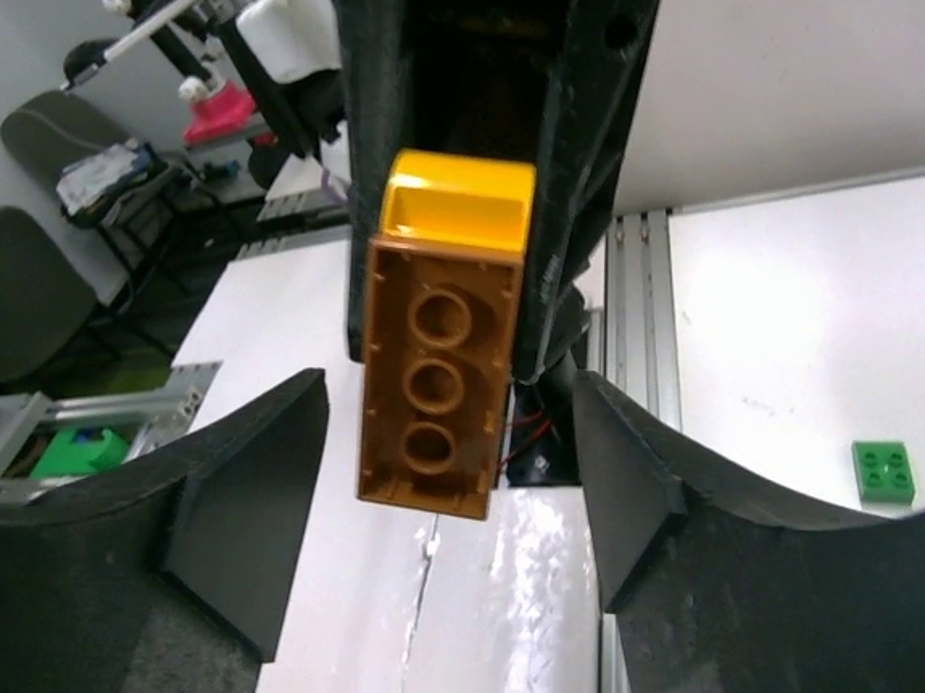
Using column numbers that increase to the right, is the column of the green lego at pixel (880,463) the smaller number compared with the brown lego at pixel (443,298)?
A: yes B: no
B

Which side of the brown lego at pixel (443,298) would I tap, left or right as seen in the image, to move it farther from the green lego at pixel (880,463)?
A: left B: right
B

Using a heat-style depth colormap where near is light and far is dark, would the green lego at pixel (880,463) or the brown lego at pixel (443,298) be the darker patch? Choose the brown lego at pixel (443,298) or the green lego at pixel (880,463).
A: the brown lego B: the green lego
B

